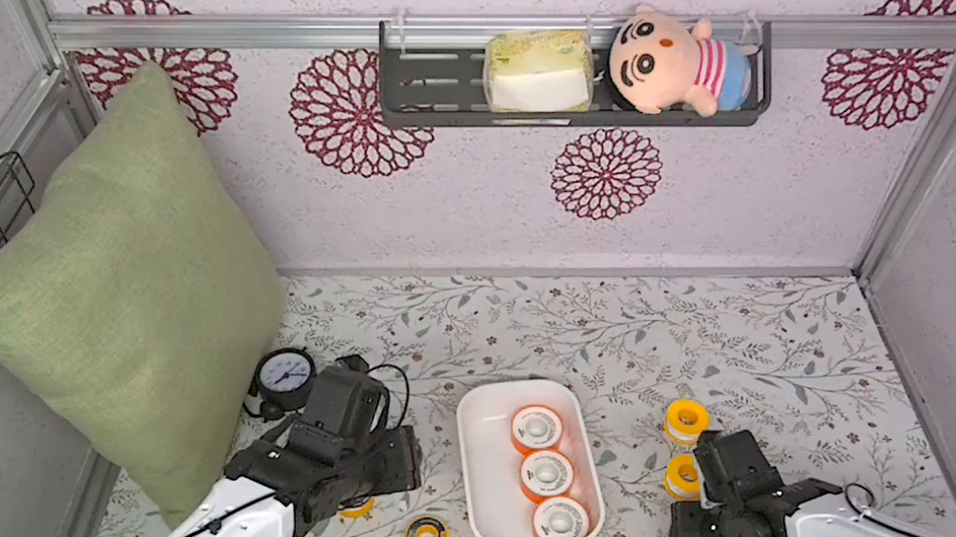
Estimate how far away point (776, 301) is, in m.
1.21
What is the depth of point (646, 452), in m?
1.03
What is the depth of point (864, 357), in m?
1.13
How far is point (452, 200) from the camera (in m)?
1.18
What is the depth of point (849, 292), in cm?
122.5
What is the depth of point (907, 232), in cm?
118.4
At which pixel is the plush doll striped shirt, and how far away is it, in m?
(670, 66), 0.863 m
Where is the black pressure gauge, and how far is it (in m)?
(286, 379), 1.074 m
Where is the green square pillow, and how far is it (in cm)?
(142, 336), 81.7 cm
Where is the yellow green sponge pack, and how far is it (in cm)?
(529, 72), 92.3 cm
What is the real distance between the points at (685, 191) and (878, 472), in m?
0.50
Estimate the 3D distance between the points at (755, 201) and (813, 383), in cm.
30.0
